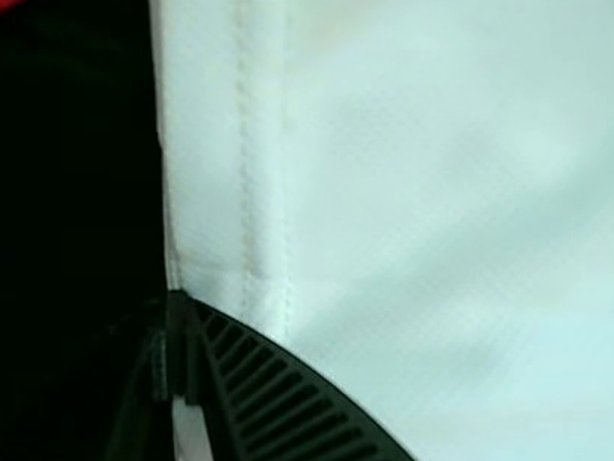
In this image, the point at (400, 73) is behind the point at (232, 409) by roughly 1.5 in.
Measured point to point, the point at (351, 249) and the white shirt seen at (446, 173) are 1.0 in apart.
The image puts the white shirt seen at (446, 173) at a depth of 5.5 in.
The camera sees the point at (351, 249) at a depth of 5.6 in.
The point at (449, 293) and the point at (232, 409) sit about 2.6 in from each other.
